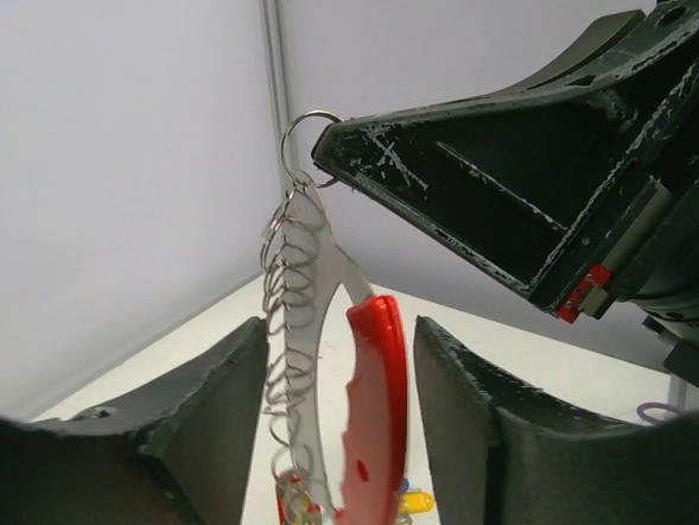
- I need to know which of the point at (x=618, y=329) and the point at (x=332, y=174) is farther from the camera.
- the point at (x=618, y=329)
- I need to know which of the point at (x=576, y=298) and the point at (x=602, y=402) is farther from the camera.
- the point at (x=602, y=402)
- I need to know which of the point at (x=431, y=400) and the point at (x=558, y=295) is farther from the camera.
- the point at (x=558, y=295)
